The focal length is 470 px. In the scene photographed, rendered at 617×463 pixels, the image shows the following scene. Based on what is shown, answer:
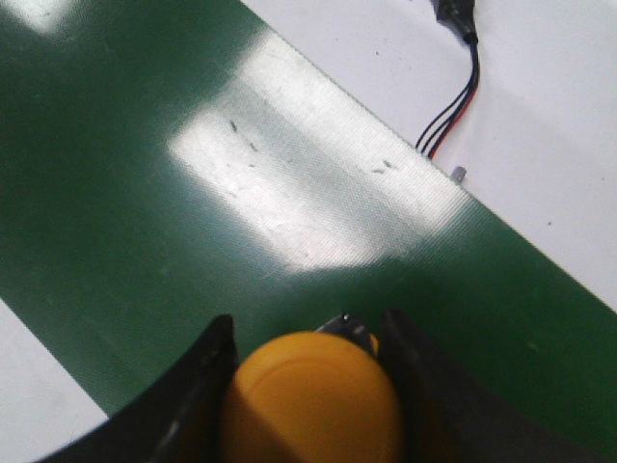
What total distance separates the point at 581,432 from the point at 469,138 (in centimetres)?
14.5

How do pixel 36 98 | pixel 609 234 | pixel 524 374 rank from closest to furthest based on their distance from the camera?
pixel 524 374 → pixel 36 98 → pixel 609 234

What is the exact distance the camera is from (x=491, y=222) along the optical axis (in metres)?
0.17

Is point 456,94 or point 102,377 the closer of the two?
point 102,377

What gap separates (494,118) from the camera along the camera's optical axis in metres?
0.25

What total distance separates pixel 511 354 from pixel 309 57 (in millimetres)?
182

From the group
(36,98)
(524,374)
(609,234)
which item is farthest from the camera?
(609,234)

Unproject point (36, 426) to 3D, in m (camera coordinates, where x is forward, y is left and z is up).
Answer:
(0.245, 0.138, -0.106)

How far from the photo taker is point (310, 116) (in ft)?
0.59

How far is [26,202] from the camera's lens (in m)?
0.18

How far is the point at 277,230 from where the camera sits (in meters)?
0.18

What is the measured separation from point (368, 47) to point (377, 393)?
212 mm

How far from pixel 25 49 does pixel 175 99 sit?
6.8 cm

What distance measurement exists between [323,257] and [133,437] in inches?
4.39

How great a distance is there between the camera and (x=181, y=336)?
6.84 inches

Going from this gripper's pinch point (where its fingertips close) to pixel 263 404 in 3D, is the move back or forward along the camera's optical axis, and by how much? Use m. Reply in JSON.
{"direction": "back", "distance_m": 0.026}

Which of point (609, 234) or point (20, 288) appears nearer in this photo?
point (20, 288)

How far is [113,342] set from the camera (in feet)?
0.58

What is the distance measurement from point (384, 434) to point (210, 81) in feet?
0.47

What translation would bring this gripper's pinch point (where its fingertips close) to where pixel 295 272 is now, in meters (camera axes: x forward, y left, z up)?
(0.056, 0.007, 0.013)

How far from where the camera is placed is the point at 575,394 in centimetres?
15.9

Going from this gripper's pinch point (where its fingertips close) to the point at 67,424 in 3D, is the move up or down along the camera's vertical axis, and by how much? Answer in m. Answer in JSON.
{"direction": "down", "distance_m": 0.072}

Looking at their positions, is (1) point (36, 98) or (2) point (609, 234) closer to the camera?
(1) point (36, 98)

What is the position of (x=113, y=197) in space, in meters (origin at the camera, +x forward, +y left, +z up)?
(0.183, 0.074, 0.009)

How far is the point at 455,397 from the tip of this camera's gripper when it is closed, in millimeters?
45

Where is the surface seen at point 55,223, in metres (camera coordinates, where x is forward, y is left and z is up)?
(0.183, 0.096, -0.001)

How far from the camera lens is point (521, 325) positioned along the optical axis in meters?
0.16
